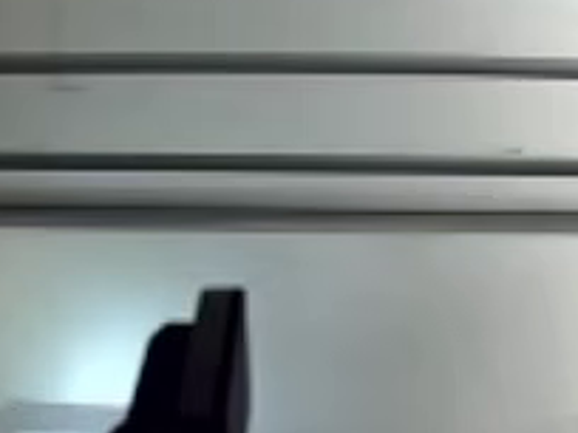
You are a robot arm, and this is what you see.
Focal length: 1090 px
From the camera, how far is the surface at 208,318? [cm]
15.5 centimeters

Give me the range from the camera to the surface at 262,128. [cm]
52.0 centimeters

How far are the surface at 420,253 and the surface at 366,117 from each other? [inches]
2.9 inches

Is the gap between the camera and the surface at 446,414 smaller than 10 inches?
No

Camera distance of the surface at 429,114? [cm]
51.4 centimeters

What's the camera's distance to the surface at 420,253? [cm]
53.4 centimeters

